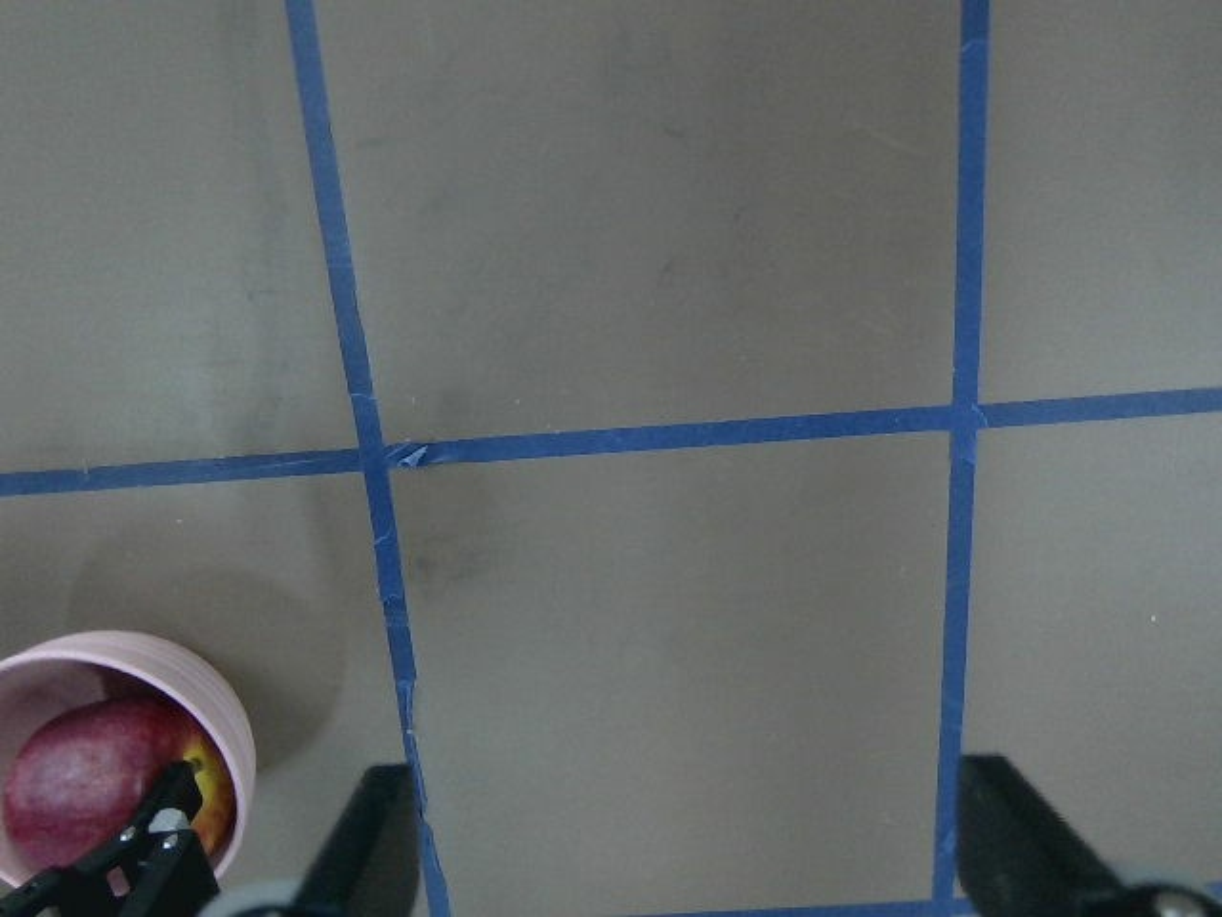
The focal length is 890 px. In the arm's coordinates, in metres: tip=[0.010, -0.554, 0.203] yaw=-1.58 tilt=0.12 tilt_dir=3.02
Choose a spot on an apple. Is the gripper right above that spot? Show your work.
Apple: pixel (83, 774)
Spot straight below the gripper: (654, 497)
Gap right in the image ≈ -0.212 m
Gap up in the image ≈ -0.084 m
Image right, in the arm's axes = (cos(yaw), sin(yaw)) = (cos(-1.58), sin(-1.58)) = (-0.009, -1.000)
Image up, in the arm's axes = (-sin(yaw), cos(yaw)) = (1.000, -0.009)
Move = gap right * image right + gap up * image up = -0.212 * (-0.009, -1.000) + (-0.084) * (1.000, -0.009) = (-0.082, 0.213) m
Goal = tip + move = (0.010, -0.554) + (-0.082, 0.213) = (-0.072, -0.341) m
Length of the move = sqrt((-0.082)^2 + 0.213^2) = 0.228 m
Lined up (within 0.02 m)? 0.228 >= 0.02, so no
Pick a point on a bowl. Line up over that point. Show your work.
Bowl: pixel (155, 667)
Spot straight below the gripper: (654, 497)
Gap right in the image ≈ -0.188 m
Gap up in the image ≈ -0.050 m
Image right, in the arm's axes = (cos(yaw), sin(yaw)) = (cos(-1.58), sin(-1.58)) = (-0.009, -1.000)
Image up, in the arm's axes = (-sin(yaw), cos(yaw)) = (1.000, -0.009)
Move = gap right * image right + gap up * image up = -0.188 * (-0.009, -1.000) + (-0.050) * (1.000, -0.009) = (-0.048, 0.188) m
Goal = tip + move = (0.010, -0.554) + (-0.048, 0.188) = (-0.038, -0.366) m
Length of the move = sqrt((-0.048)^2 + 0.188^2) = 0.194 m
Already lined up (within 0.02 m)? 0.194 >= 0.02, so no
